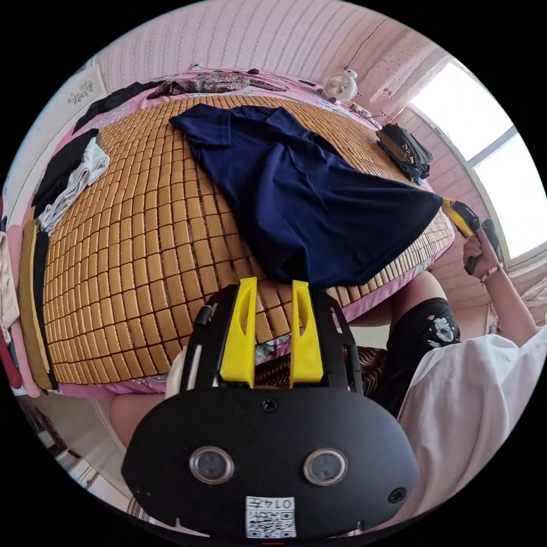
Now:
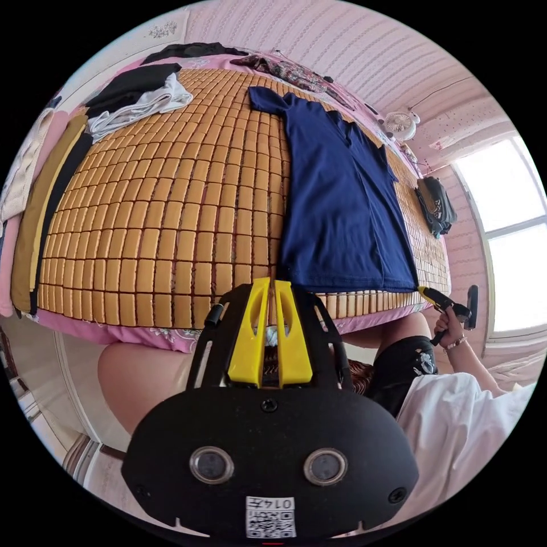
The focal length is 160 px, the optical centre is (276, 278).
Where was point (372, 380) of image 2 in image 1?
[384, 369]
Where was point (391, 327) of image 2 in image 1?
[398, 297]
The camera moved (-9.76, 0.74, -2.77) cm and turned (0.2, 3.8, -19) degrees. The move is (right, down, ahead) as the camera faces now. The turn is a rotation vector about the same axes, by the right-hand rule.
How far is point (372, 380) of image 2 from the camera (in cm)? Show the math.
Same point in image 1: (384, 369)
Lens distortion: too large to triangulate
Depth ≈ 30.6 cm
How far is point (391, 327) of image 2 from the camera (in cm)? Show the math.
Same point in image 1: (398, 297)
Lens distortion: too large to triangulate
Depth ≈ 44.4 cm
